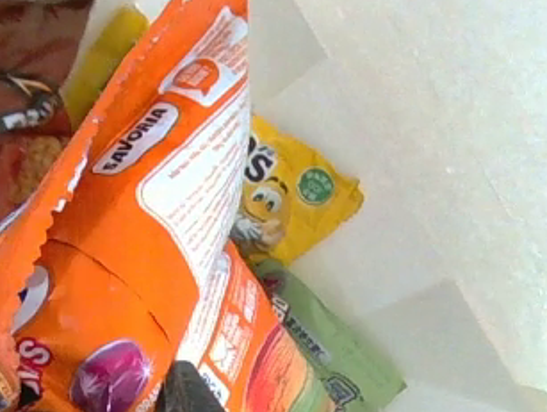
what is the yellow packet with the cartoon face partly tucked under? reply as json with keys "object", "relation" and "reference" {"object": "yellow packet with cartoon face", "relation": "partly under", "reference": "large orange packet"}
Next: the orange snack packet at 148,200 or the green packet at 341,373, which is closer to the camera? The orange snack packet
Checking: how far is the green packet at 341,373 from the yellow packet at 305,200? 3.3 inches
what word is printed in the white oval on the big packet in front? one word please savoria
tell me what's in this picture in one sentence a close-up of a pile of colourful snack packets in orange, yellow, green and brown, with a whitish surface on the right.
